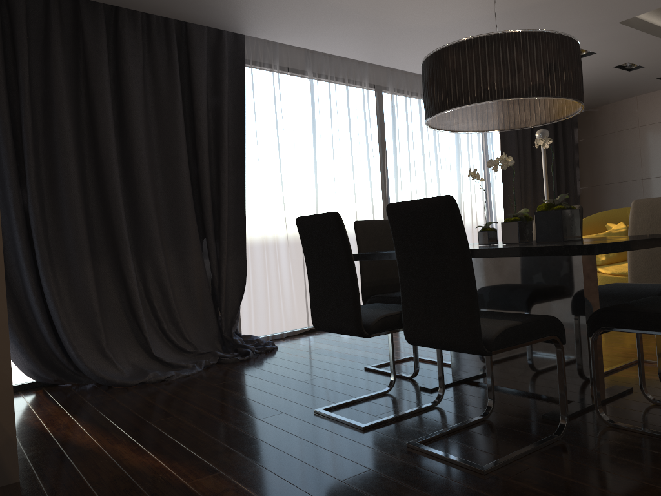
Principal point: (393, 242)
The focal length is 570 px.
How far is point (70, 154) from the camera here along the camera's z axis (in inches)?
146

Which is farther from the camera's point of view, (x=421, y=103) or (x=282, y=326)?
(x=421, y=103)

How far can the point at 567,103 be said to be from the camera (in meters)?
2.72

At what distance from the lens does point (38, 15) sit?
3.72m

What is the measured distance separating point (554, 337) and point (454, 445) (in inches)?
22.9

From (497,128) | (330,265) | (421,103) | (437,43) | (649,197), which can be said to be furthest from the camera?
(649,197)

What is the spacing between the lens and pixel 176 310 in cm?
419

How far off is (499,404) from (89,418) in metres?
2.11

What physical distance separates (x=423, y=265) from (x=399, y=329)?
62 centimetres

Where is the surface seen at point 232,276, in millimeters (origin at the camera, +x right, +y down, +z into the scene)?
(-1313, 281, 4650)

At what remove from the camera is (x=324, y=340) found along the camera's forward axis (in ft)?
16.0

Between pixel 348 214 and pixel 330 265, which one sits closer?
pixel 330 265

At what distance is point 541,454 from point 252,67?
4.09m

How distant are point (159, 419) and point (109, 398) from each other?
718 millimetres

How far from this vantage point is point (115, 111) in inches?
159

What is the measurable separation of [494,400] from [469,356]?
0.60 metres

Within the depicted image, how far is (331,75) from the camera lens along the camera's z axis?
18.5 ft

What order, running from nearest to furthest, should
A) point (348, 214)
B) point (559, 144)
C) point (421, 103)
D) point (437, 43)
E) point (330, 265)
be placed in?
point (330, 265)
point (437, 43)
point (348, 214)
point (421, 103)
point (559, 144)

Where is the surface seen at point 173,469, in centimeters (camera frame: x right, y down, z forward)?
(-84, 87, 218)

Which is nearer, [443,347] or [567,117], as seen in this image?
[443,347]

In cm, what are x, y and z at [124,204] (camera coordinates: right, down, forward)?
(-191, -27, 405)

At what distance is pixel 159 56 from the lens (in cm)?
423

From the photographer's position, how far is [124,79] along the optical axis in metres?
4.02
